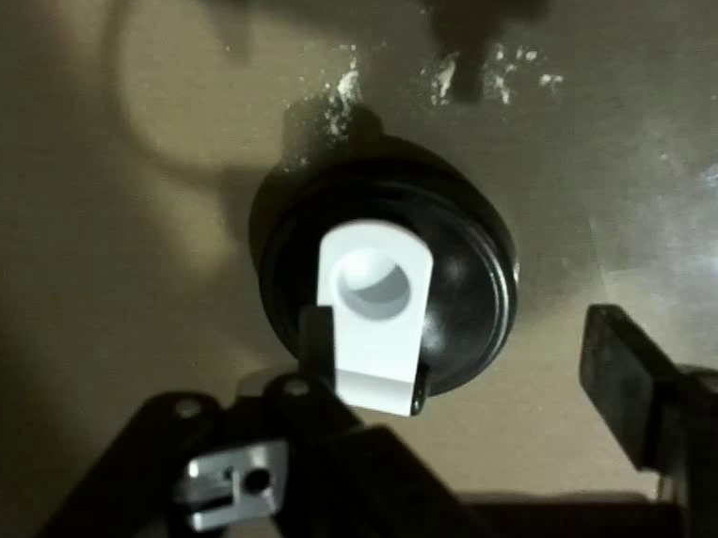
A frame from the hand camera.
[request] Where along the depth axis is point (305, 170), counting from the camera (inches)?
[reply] Roughly 10.0 inches from the viewpoint.
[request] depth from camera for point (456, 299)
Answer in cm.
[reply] Looks like 24.2 centimetres.
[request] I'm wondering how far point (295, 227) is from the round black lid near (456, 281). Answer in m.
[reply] Somewhere around 0.059 metres.
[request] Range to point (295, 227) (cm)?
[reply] The camera is 24.2 centimetres from point (295, 227).
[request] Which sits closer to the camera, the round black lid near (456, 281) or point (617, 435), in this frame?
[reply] Point (617, 435), I think.
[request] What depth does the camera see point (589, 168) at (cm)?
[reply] Looks like 23.3 centimetres.
